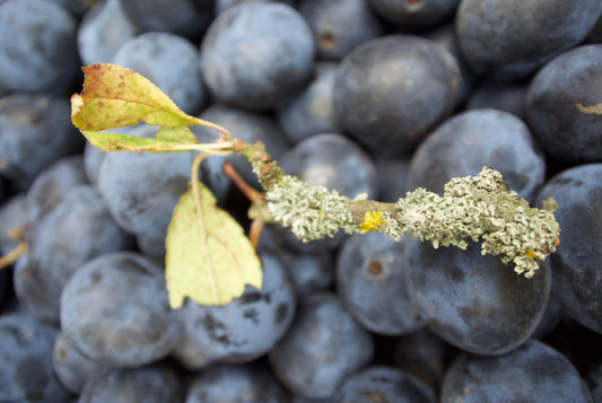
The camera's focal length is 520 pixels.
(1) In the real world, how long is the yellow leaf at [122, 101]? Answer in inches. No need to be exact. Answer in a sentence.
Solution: The longest measurement of the yellow leaf at [122, 101] is around 1 inch.
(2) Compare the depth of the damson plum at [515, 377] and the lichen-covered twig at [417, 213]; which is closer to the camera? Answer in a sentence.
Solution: Of the two, the damson plum at [515, 377] and the lichen-covered twig at [417, 213], the one nearest the camera is the lichen-covered twig.
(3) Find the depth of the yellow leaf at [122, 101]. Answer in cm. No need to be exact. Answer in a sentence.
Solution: From the lens, the yellow leaf at [122, 101] is about 10 centimeters away.
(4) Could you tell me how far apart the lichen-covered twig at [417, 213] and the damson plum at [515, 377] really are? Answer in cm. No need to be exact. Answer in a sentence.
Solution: Measured in 3D, the distance from the lichen-covered twig at [417, 213] to the damson plum at [515, 377] is 5 centimeters.
